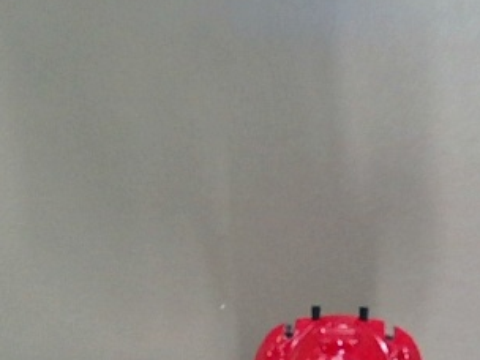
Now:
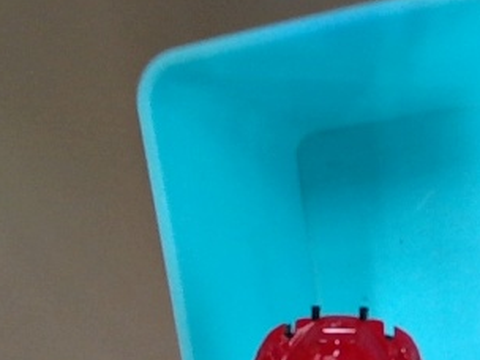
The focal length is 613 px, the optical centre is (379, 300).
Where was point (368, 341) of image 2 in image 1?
moved
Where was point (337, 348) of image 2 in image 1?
moved
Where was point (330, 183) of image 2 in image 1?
out of view
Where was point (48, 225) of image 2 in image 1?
out of view
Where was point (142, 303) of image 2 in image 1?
out of view
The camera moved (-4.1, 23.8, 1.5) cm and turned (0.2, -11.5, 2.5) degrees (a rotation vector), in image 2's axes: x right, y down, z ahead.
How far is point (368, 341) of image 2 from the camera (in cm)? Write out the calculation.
Same point in image 1: it moved, so can't triangulate
Estimated depth ~ 14.5 cm
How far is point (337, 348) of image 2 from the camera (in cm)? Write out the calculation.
Same point in image 1: it moved, so can't triangulate
Estimated depth ~ 14.2 cm
